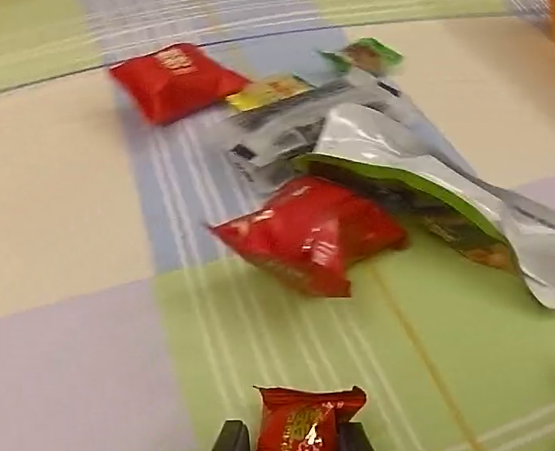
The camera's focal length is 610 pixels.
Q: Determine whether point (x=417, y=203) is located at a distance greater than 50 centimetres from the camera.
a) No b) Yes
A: a) No
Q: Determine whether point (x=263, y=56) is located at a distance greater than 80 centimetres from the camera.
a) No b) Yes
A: a) No
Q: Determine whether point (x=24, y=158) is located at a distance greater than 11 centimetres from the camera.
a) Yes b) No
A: a) Yes
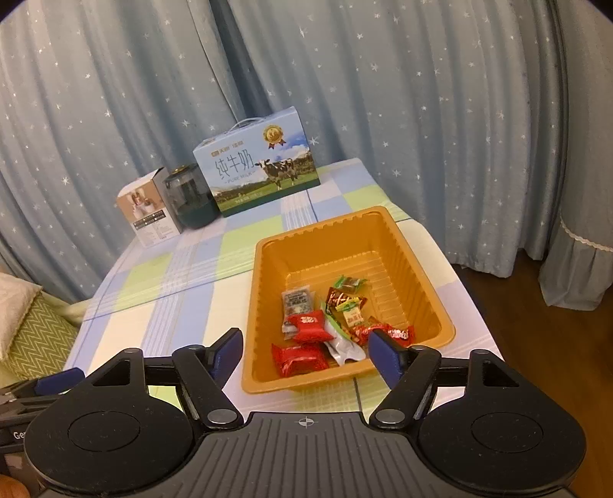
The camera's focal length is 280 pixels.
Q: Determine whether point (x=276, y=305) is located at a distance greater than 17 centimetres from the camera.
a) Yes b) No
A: a) Yes
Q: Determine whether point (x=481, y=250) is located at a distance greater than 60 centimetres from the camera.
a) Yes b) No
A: a) Yes
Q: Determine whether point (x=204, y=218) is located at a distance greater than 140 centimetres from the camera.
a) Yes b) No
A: b) No
